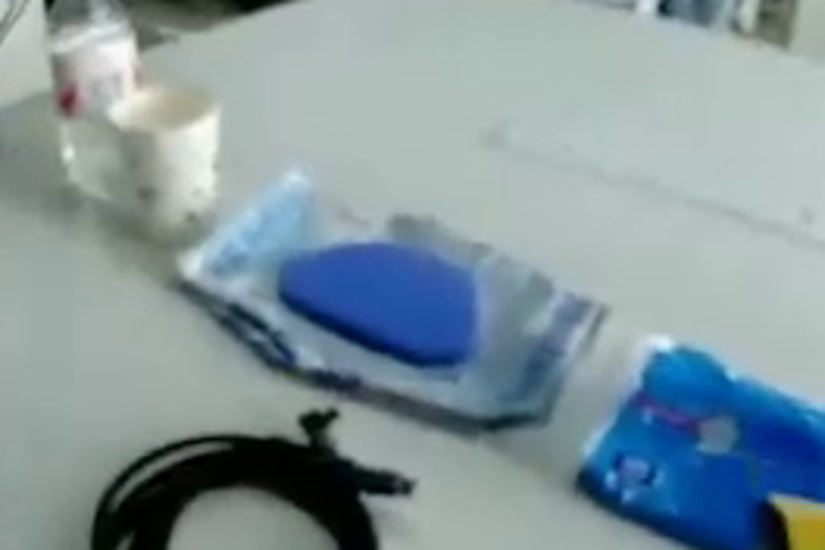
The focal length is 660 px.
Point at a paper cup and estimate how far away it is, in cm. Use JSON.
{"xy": [189, 195], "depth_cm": 38.1}
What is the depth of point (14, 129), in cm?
55.8
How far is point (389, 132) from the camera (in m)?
0.54
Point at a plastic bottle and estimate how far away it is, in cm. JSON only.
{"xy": [92, 39], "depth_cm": 38.5}
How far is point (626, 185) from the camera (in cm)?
46.2
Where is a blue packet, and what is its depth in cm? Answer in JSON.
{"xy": [704, 439], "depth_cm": 24.0}
